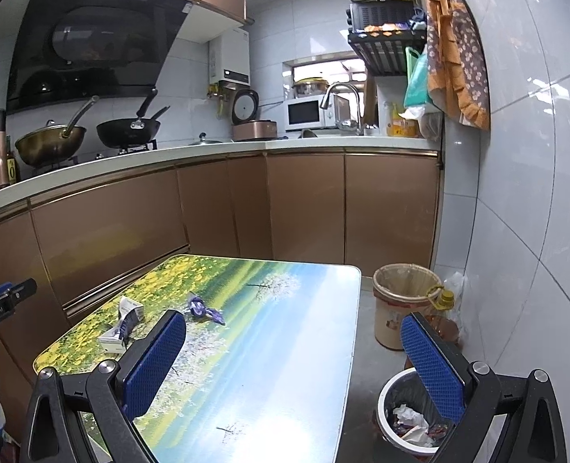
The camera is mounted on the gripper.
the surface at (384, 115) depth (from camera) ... 1441 millimeters
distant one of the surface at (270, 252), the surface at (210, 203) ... The surface at (270, 252)
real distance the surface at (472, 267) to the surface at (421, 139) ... 574 millimeters
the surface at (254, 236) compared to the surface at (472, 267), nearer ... The surface at (472, 267)
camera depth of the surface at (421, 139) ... 932 millimeters
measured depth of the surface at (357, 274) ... 579 millimeters
